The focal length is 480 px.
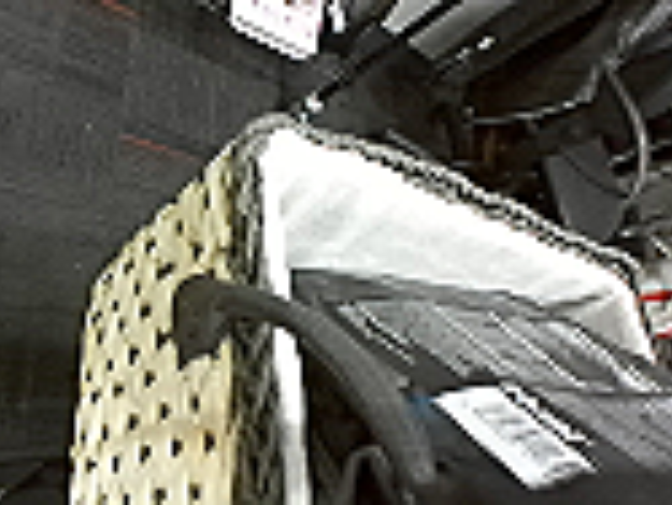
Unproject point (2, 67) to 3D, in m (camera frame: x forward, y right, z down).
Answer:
(0.713, -0.516, -0.288)

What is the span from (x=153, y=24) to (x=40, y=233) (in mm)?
494

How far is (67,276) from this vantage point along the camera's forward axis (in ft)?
2.30

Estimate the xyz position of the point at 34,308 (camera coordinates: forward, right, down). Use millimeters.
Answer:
(657, -432, 81)

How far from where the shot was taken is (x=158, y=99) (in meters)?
0.90

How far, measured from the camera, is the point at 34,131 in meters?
0.72

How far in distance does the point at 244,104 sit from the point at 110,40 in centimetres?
29.3

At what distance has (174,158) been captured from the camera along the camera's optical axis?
34.97 inches

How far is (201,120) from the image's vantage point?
0.95 metres

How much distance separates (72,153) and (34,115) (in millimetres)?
76

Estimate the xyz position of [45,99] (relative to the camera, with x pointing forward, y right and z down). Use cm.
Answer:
(74.6, -46.7, -24.7)

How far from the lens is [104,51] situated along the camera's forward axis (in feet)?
2.77

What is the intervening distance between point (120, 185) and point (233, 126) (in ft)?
0.99

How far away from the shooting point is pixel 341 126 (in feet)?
4.16

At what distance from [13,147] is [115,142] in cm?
16.2

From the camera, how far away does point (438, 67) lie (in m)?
1.71

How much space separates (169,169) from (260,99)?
31.6 centimetres

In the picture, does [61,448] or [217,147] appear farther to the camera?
[217,147]

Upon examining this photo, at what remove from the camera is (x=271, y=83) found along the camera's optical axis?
3.693 feet

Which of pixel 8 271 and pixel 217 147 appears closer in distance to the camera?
pixel 8 271

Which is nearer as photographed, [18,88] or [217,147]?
[18,88]
